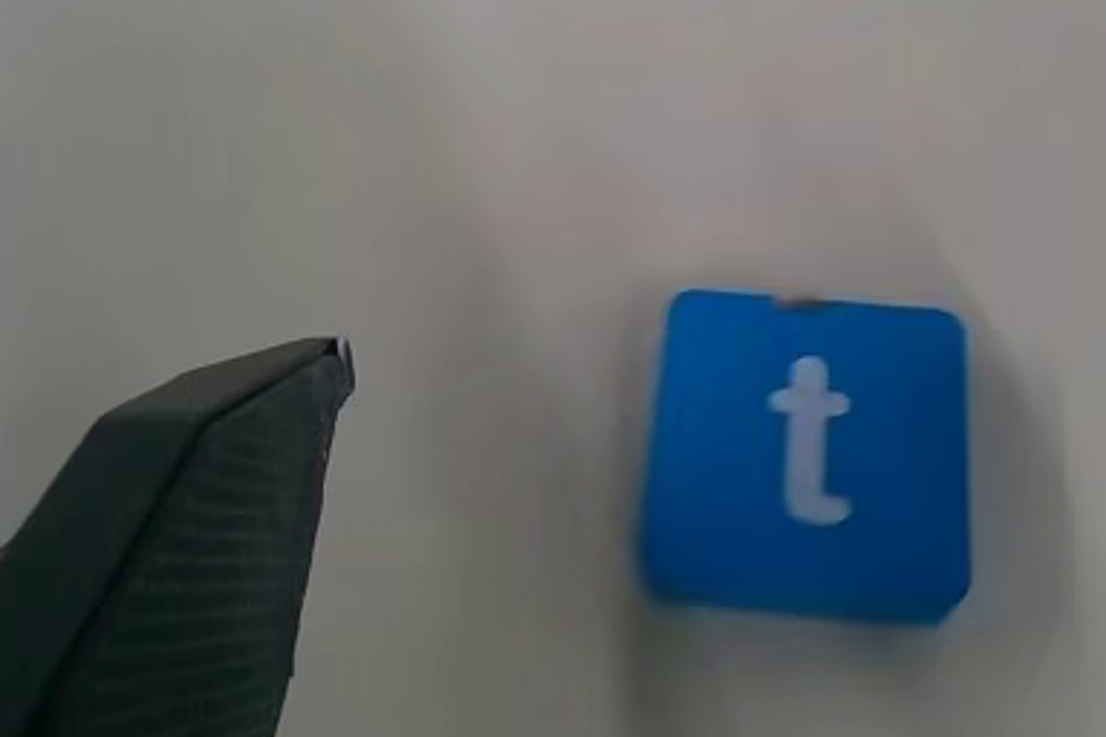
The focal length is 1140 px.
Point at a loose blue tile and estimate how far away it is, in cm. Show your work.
Pixel: (804, 449)
Endpoints: (652, 444), (966, 468)
Apparent size = sqrt((966 - 652)^2 + (468 - 444)^2) = 315 px
Actual size: about 3.0 cm
Depth = focal length * actual size / apparent size = 1140 * 3.0 / 315 = 10.9 cm
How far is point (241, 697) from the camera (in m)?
0.077
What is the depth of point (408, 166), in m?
0.137
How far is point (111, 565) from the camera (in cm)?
6.2
